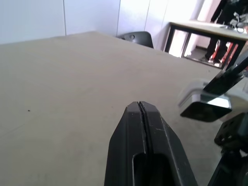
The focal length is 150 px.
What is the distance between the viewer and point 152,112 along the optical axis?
7.4 cm

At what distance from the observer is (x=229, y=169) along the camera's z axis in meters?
0.12

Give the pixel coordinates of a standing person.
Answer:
(228, 9)

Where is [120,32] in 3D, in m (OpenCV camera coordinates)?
(-0.021, -0.373, 0.902)

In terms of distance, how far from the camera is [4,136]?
0.18 metres

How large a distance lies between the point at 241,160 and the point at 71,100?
0.23 meters

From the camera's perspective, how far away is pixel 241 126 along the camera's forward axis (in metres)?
0.13

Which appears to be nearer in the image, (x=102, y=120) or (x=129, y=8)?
(x=102, y=120)

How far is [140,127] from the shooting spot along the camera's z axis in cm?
6.7

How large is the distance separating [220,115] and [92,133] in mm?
152

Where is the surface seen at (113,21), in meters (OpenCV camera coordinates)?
(-0.056, -0.404, 0.834)

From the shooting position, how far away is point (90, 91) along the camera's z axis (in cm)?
28.8

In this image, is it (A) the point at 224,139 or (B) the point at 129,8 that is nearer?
(A) the point at 224,139

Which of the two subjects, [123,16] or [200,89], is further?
[123,16]

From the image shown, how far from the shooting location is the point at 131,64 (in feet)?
1.44

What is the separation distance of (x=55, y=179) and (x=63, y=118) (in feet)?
0.29

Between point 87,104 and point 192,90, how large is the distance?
0.536 ft

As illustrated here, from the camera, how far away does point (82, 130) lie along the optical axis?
20.5 cm
